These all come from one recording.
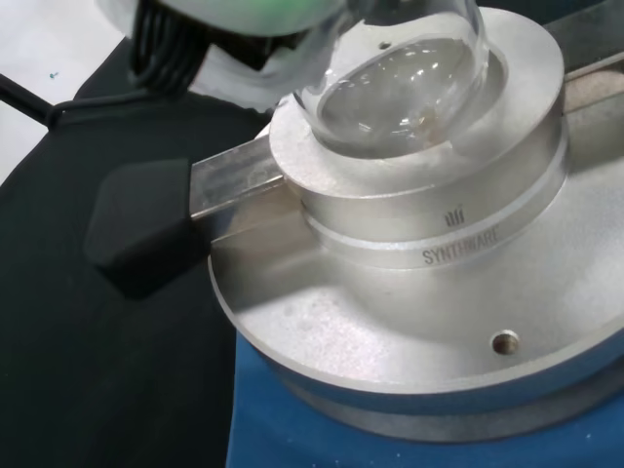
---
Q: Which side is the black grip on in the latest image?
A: left
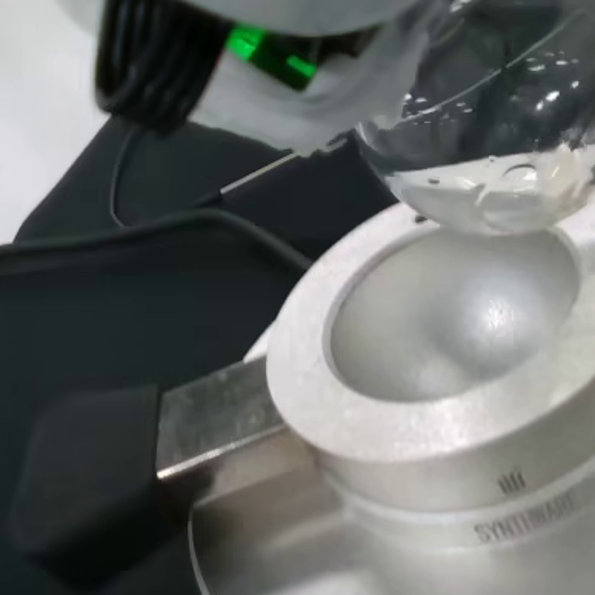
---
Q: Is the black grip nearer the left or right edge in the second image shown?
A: left
